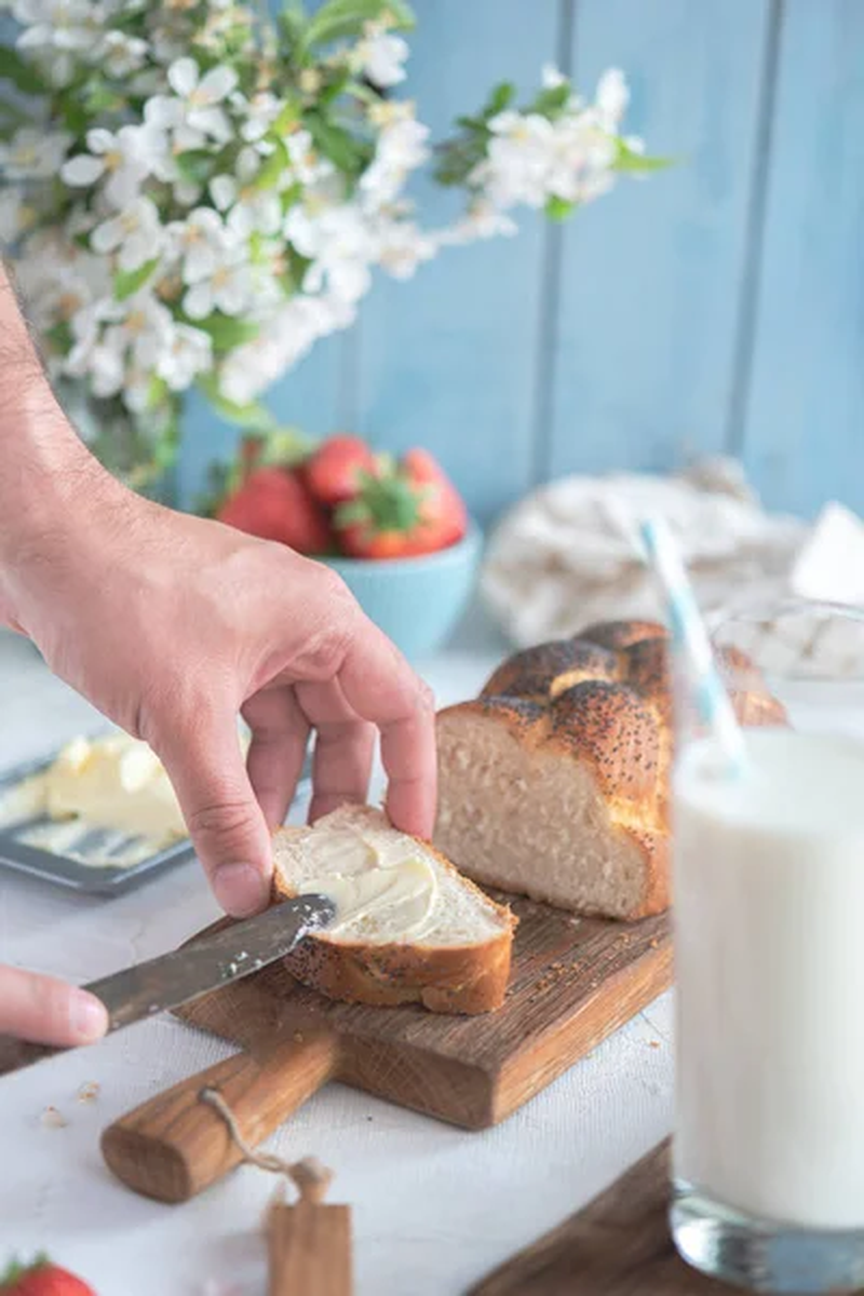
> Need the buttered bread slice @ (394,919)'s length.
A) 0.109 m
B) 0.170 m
A
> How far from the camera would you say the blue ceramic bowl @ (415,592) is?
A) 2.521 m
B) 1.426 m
B
